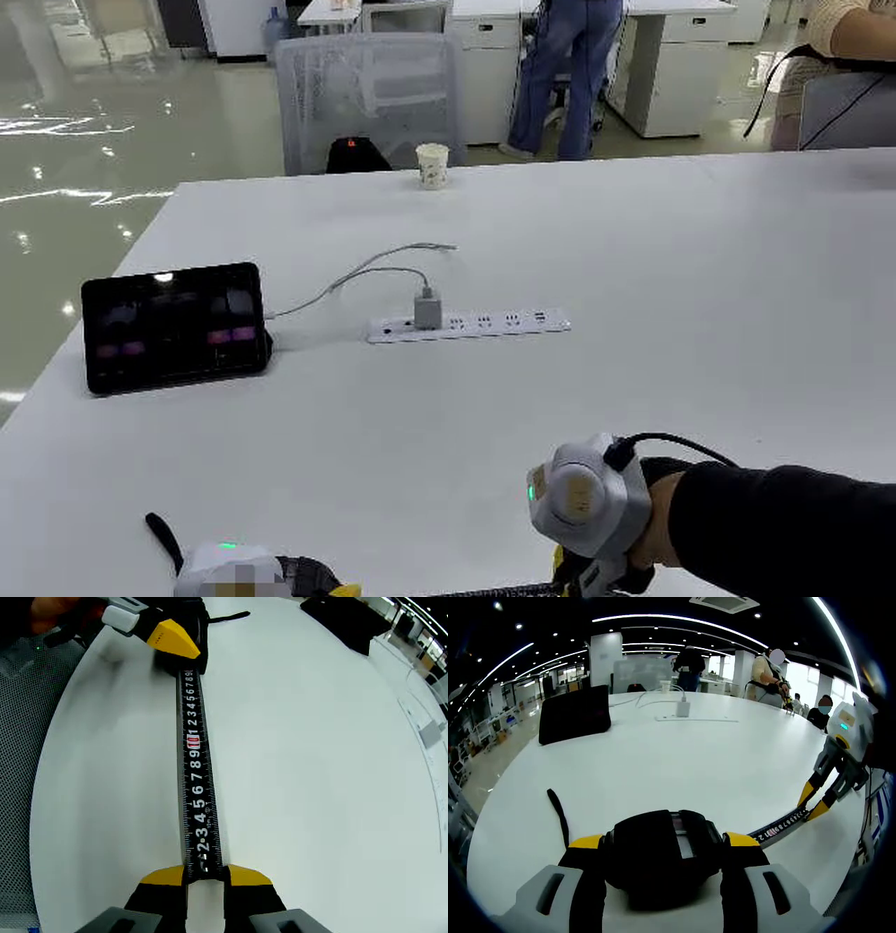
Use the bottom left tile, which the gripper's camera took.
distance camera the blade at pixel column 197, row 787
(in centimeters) 12.7 centimeters
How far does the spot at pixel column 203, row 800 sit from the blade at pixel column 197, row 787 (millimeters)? 11 millimeters
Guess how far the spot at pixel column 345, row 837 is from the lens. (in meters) 0.136 meters
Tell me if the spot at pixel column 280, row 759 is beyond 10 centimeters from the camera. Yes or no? yes
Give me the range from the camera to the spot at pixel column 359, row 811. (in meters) 0.146 meters
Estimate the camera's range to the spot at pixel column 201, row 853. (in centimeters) 10.7 centimeters
